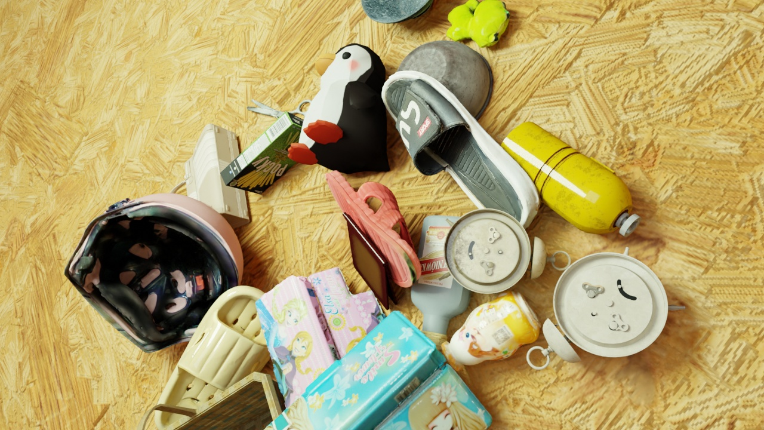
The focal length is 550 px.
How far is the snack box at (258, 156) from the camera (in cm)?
84.7
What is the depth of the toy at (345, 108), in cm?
78.8
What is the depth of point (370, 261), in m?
0.682
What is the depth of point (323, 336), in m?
0.651
